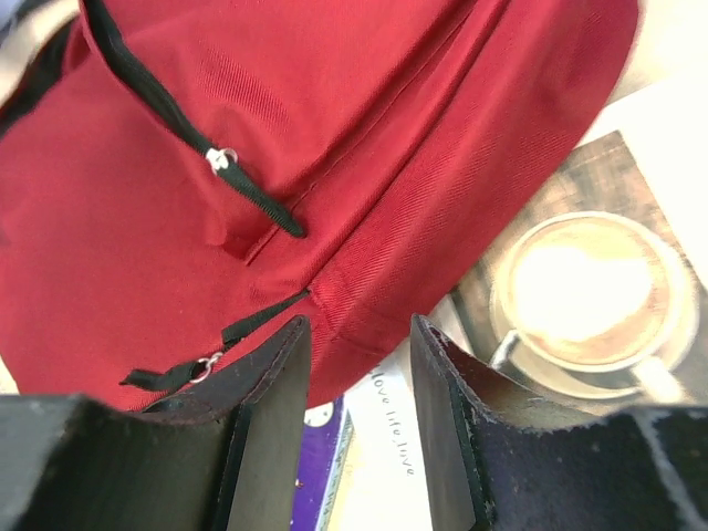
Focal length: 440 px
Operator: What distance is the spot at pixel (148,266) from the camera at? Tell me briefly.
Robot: From the lens, the spot at pixel (148,266) is about 23.3 centimetres away.
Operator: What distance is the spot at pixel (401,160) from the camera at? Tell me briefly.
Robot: From the lens, the spot at pixel (401,160) is about 17.6 centimetres away.
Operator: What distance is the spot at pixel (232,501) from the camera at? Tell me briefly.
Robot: From the lens, the spot at pixel (232,501) is about 6.5 centimetres away.
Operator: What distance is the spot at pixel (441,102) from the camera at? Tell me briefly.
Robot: From the lens, the spot at pixel (441,102) is about 17.0 centimetres away.
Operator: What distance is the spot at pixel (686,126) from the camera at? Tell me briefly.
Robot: From the lens, the spot at pixel (686,126) is about 17.0 centimetres away.
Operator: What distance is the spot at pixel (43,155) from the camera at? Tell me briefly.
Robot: From the lens, the spot at pixel (43,155) is about 27.6 centimetres away.
